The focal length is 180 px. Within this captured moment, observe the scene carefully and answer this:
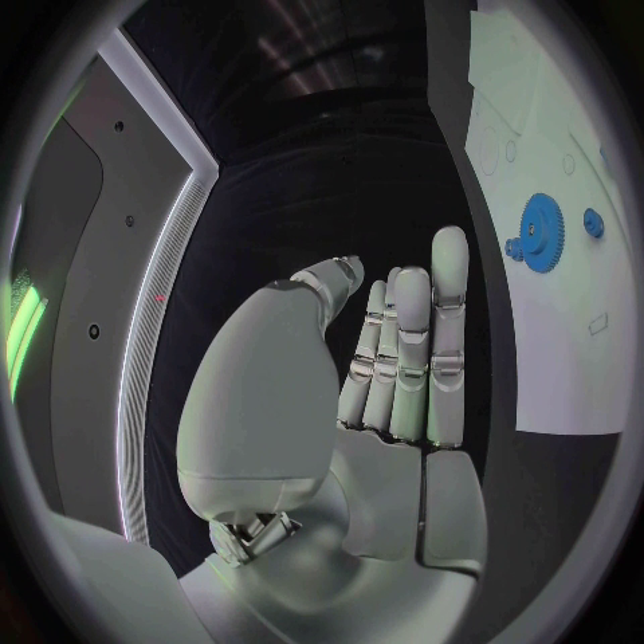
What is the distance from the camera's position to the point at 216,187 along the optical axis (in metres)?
1.16

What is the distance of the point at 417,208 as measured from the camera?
60.0cm

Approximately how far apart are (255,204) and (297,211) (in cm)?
31.4

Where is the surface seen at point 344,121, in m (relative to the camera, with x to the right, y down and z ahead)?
(0.120, -0.990, 0.856)

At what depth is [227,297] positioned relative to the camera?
818 mm

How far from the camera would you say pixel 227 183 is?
3.634ft

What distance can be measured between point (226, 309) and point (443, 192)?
105.7cm

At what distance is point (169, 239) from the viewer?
3.347 ft

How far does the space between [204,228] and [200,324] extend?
1.978ft

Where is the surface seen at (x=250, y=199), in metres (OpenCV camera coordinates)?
(-0.444, -0.589, 0.941)

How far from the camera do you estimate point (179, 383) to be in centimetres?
84.7

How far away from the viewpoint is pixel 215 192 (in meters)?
1.15

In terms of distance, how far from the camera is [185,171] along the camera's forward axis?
1.07 meters

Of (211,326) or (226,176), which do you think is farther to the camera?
(226,176)

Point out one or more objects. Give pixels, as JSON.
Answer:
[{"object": "board", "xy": [564, 337]}, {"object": "gear", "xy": [537, 228]}]

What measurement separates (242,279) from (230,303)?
0.359 ft

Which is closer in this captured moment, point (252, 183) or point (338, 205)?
point (338, 205)
